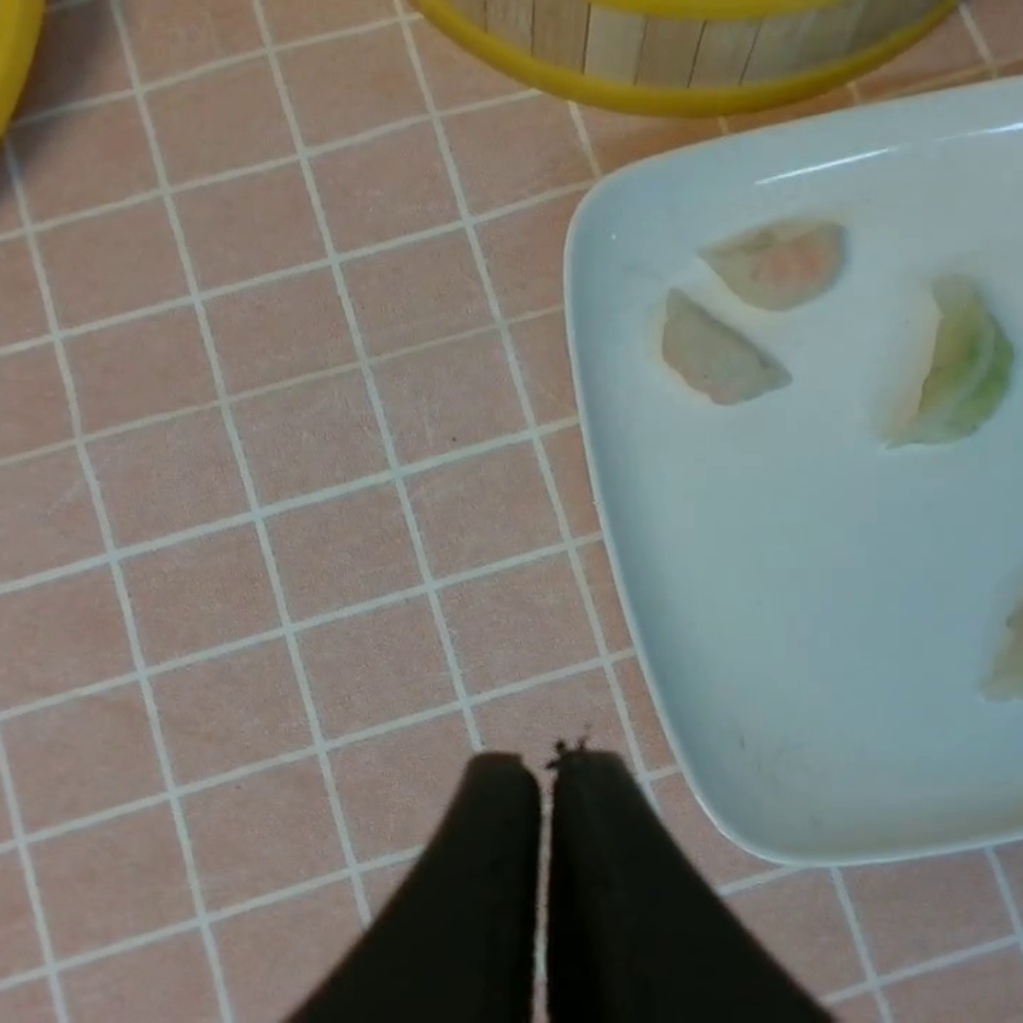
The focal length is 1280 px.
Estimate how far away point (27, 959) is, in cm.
38.9
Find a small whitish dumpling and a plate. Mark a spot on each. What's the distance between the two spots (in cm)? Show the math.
Small whitish dumpling: pixel (718, 360), depth ≈ 41.9 cm
Plate: pixel (819, 549), depth ≈ 41.3 cm
Gap across the image ≈ 6.9 cm
Depth gap = 41.9 − 41.3 = 0.6 cm
Distance = √(gap across the image² + depth gap²) = √(6.9² + 0.6²) = 6.9 cm
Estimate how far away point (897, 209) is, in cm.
43.5
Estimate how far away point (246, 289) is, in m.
0.431
